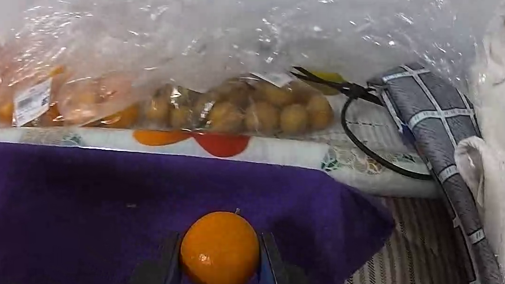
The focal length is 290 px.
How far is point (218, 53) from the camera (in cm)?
20.1
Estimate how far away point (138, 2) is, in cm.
21.0
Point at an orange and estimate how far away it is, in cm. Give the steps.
Location: (220, 245)
Opposite edges: (193, 224), (248, 279)
Apparent span = sqrt((248 - 193)**2 + (279 - 224)**2) = 78 px
Physical span ~ 2.9 cm
Depth = focal length * physical span / apparent span = 290 * 2.9 / 78 = 10.8 cm
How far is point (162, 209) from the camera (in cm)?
17.9
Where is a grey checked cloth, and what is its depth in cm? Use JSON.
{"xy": [431, 113], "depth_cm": 15.6}
